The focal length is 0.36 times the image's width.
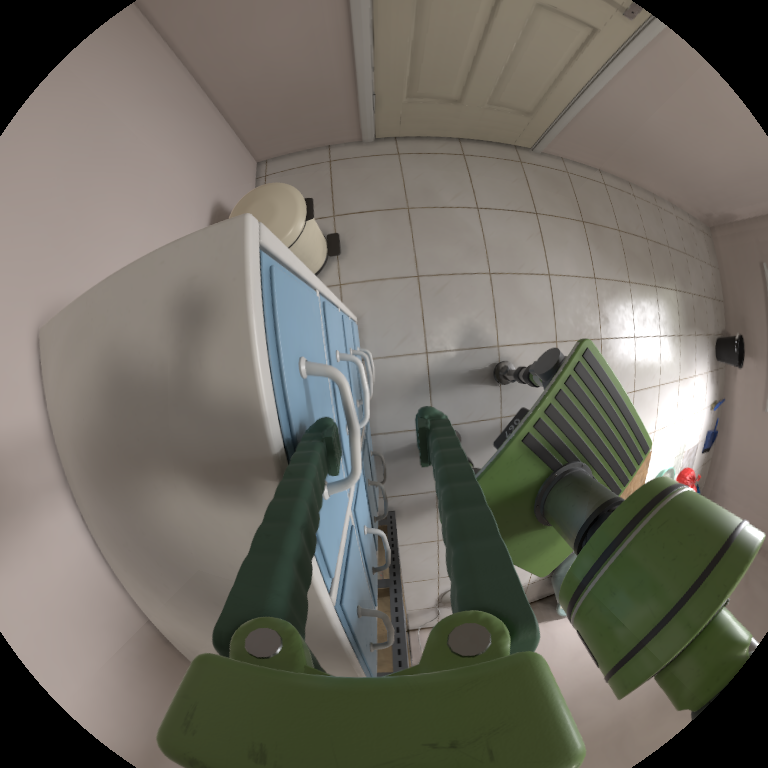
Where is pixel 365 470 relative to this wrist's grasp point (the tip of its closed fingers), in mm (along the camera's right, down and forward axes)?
(-42, 177, 453)

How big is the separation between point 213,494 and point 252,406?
8.9 centimetres

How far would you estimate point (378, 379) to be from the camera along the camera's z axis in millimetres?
1055

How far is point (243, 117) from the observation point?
580 millimetres

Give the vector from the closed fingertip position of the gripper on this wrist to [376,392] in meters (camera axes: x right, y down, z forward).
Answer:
(-0.024, -0.012, 0.833)

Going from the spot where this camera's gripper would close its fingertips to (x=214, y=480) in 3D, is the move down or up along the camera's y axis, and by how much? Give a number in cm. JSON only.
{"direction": "down", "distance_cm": 3.1}

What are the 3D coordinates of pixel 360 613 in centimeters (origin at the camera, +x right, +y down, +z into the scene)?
(-3.3, 32.5, 29.4)

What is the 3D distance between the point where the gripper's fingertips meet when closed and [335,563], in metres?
0.159

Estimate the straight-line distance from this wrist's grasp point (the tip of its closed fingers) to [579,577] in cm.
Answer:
42.3

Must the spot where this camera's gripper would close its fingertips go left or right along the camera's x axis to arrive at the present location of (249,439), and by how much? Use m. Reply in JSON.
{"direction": "left", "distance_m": 0.088}

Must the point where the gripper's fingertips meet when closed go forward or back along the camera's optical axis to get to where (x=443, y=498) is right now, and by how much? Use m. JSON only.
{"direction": "back", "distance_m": 0.122}

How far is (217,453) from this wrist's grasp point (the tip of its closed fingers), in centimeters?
13.1

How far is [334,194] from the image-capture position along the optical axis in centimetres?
93.7

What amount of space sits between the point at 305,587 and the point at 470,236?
118.1cm

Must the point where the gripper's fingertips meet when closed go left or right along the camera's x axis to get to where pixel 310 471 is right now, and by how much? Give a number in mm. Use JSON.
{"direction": "left", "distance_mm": 35}

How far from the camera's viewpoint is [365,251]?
3.212ft

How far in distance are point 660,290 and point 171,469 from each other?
2.127 m

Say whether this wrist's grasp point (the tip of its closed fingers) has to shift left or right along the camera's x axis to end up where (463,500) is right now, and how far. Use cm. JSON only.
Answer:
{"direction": "right", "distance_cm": 3.7}

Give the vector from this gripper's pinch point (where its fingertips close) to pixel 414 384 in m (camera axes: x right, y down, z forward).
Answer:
(0.123, -0.043, 0.830)

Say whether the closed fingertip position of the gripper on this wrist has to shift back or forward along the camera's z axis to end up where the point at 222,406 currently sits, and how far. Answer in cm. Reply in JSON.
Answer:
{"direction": "back", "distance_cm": 6.1}
